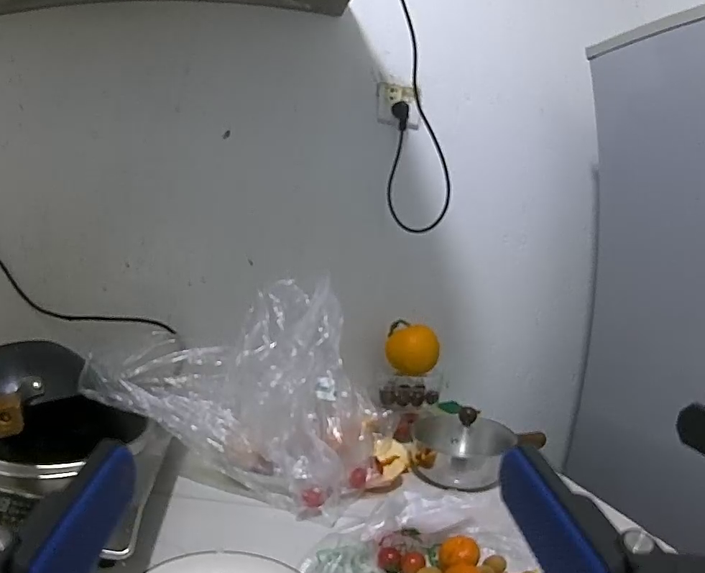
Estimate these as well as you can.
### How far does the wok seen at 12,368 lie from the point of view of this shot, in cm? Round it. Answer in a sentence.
The range from the camera to the wok seen at 12,368 is 44cm.

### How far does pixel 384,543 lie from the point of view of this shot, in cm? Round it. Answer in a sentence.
The range from the camera to pixel 384,543 is 41cm.

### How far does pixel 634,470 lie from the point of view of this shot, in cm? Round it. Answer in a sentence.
The range from the camera to pixel 634,470 is 62cm.

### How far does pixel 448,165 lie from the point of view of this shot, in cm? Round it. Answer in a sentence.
The range from the camera to pixel 448,165 is 88cm.

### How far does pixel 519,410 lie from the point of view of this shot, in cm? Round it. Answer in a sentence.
The range from the camera to pixel 519,410 is 98cm.

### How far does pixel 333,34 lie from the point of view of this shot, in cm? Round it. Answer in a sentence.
The range from the camera to pixel 333,34 is 80cm.

